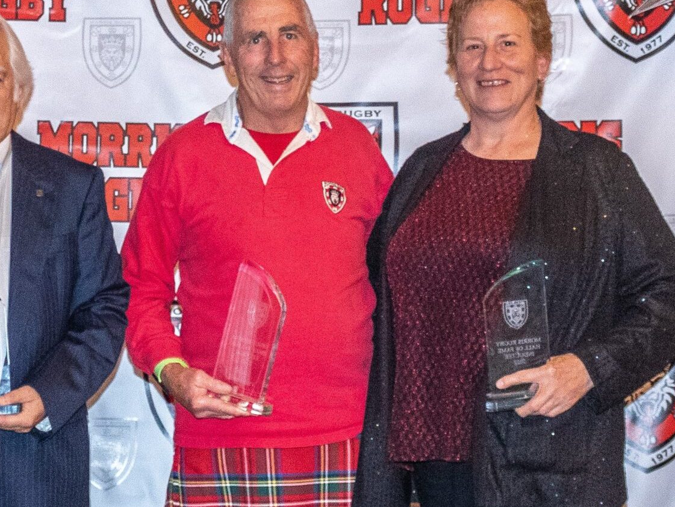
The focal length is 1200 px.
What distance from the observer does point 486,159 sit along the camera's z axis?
258 centimetres

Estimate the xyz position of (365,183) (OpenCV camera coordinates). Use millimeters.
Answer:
(64, -161, 2753)

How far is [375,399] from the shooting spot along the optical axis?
2586 mm

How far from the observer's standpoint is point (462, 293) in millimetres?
2470

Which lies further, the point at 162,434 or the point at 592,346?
the point at 162,434

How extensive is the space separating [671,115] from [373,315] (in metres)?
1.17

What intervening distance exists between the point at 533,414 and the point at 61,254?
3.44 ft

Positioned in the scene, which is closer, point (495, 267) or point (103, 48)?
point (495, 267)

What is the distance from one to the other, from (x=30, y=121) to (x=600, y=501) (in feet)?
6.55

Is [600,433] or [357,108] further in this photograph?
[357,108]

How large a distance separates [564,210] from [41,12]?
5.82 ft

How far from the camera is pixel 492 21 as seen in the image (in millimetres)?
2504

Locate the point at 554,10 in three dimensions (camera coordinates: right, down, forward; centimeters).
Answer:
(61, -69, 334)

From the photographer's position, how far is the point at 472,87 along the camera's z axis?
2.53 meters

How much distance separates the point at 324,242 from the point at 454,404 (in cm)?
47

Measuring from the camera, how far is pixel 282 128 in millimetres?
2729

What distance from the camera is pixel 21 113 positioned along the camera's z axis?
9.21ft

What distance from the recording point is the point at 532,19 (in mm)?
2527

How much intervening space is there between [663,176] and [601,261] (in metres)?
0.94

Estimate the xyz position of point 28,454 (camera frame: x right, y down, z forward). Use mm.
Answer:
(-639, 414, 2504)

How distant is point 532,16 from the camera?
2529 mm
